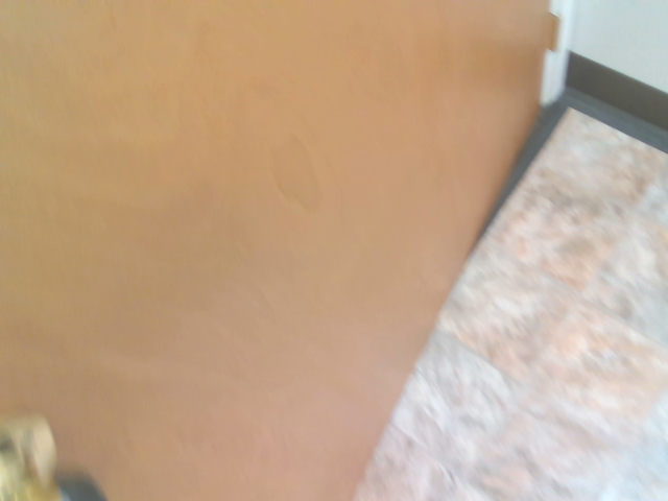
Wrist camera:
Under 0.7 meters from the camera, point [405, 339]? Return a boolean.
False
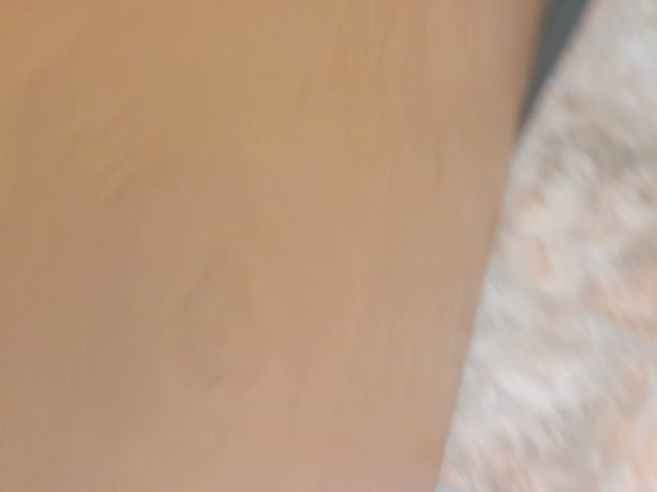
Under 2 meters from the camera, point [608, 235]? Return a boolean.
True
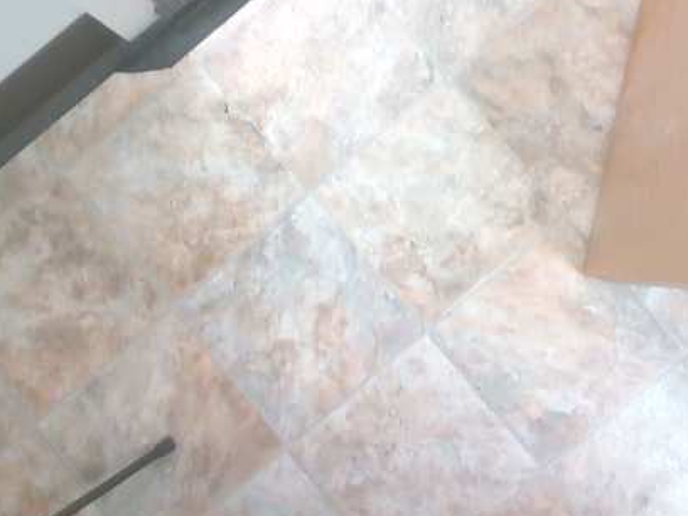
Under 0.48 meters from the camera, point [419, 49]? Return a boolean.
False
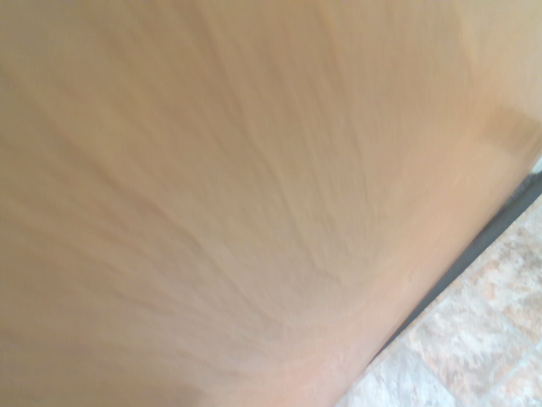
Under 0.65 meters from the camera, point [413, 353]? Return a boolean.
False
